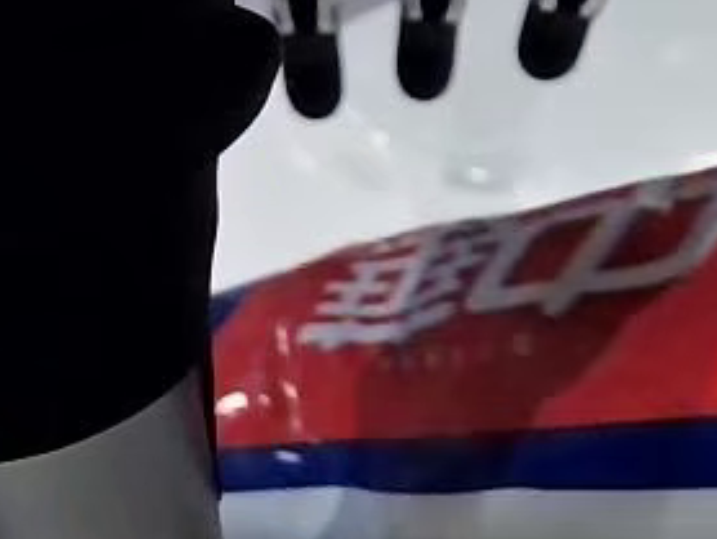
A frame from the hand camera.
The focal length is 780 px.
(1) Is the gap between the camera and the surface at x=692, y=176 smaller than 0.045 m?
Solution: nope
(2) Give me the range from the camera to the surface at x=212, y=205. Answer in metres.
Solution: 0.069 m
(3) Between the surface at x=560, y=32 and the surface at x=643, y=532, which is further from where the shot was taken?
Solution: the surface at x=560, y=32
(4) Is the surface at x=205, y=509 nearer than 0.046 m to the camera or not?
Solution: nope
